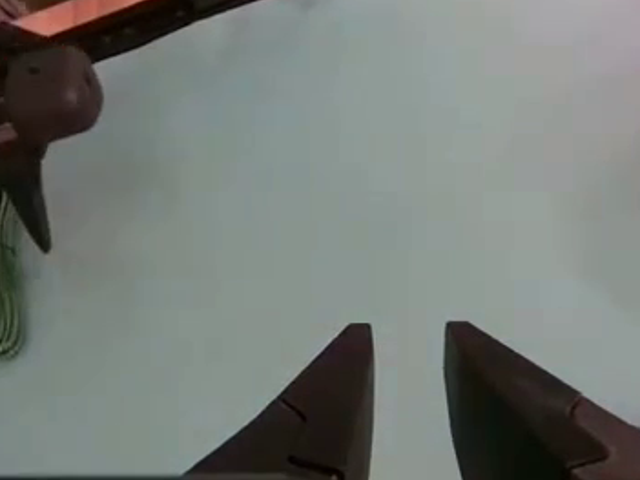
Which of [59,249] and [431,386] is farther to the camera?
[59,249]

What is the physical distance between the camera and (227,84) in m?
0.461

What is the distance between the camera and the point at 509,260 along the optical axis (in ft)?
0.963

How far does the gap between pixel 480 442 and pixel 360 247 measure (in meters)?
0.244

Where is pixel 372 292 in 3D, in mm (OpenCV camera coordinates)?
(28, 27, 303)

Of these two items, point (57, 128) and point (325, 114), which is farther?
point (325, 114)

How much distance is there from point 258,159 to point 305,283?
112 mm

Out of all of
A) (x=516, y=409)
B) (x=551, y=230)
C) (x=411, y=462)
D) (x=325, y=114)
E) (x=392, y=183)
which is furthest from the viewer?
(x=325, y=114)

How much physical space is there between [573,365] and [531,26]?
264 millimetres

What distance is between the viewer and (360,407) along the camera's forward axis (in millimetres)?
73

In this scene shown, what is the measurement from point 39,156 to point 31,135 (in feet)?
0.061

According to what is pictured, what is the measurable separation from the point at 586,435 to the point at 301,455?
31 mm

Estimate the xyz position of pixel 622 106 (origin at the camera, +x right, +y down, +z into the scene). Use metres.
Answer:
(0.179, -0.079, 0.340)

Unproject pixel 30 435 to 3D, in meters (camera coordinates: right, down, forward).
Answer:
(-0.145, 0.098, 0.305)

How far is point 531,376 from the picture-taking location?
79mm

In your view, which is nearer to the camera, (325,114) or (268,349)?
(268,349)

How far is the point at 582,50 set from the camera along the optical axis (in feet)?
1.249

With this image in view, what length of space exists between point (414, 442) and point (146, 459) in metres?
0.125

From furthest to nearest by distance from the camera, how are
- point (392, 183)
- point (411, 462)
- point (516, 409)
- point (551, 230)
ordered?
point (392, 183), point (551, 230), point (411, 462), point (516, 409)

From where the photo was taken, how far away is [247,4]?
53.3 cm

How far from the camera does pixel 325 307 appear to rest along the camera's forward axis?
305 millimetres

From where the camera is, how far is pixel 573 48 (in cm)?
38.4

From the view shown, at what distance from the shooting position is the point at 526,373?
0.080 meters
